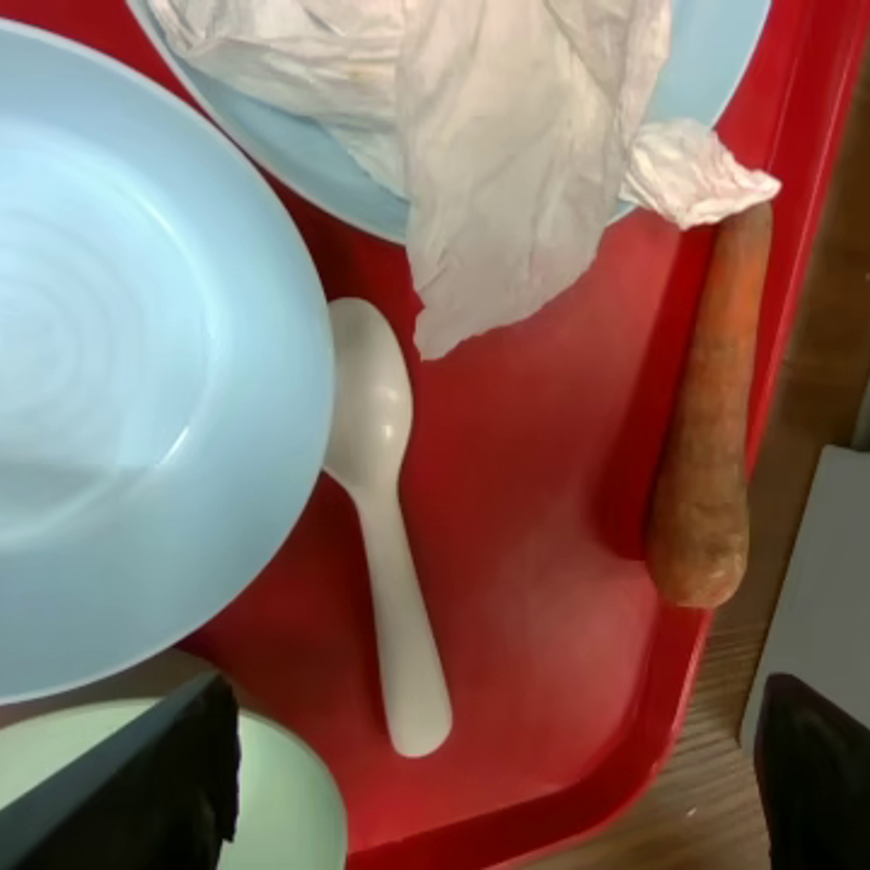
What would it take, sideways and vertically, for the arm to point at the pale blue bowl at (32, 329) in cm? Roughly is fine.
=> 10 cm to the left; 2 cm up.
What is the depth gap between the gripper fingertips and the white napkin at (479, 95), along the approach direction only in cm? Roughly is fine.
=> 11 cm.
Relative to the gripper's current aim, how far over and up or down is the white napkin in cm? Roughly is fine.
=> 1 cm to the left; 6 cm up.
Could you estimate how far the red tray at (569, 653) is from the fingertips of the gripper in cm? Roughly is fine.
=> 21 cm.
how much further does the gripper need to advance to be level with the pale blue bowl at (32, 329)
(in cm) Roughly is fine.
=> 9 cm.
